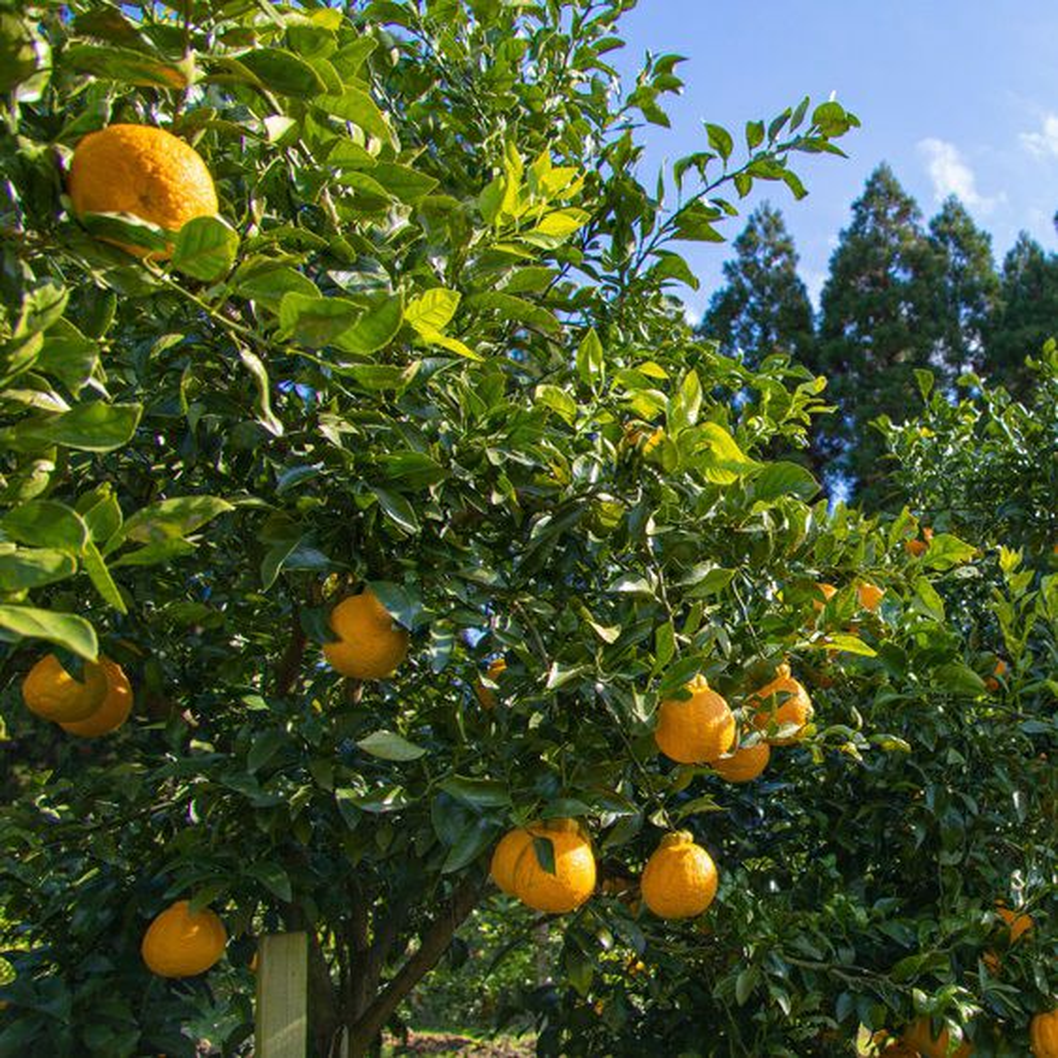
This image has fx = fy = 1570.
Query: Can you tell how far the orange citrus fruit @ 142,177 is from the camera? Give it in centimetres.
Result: 102.0 cm
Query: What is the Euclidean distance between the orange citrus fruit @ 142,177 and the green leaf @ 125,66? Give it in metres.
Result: 0.071 m
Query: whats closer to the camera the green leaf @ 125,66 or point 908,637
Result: The green leaf @ 125,66
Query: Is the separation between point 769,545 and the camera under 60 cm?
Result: Nope
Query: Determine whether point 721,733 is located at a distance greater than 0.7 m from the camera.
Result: Yep
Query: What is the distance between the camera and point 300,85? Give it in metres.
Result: 1.046 m
